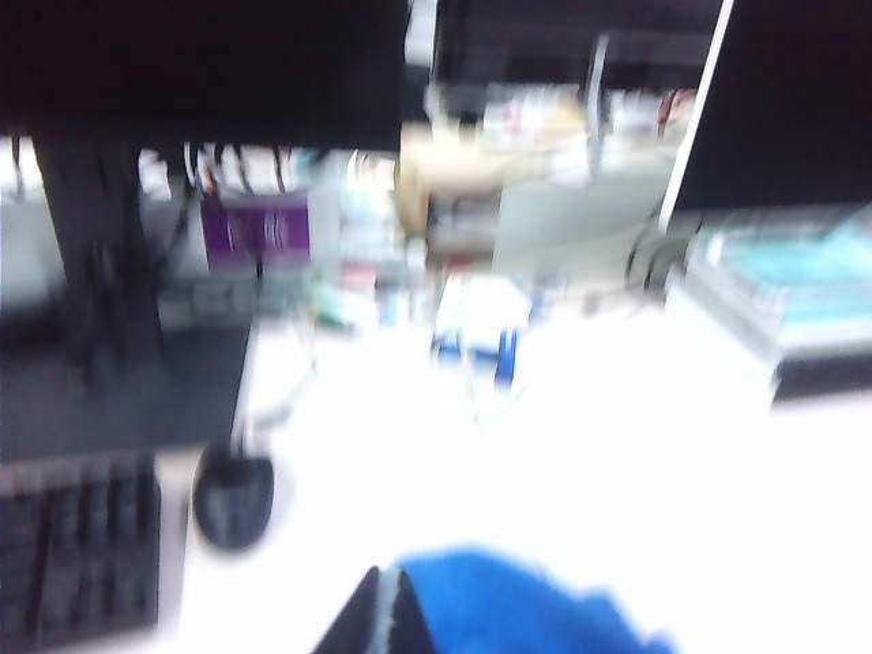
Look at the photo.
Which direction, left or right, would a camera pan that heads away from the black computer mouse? right
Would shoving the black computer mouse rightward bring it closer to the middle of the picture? yes
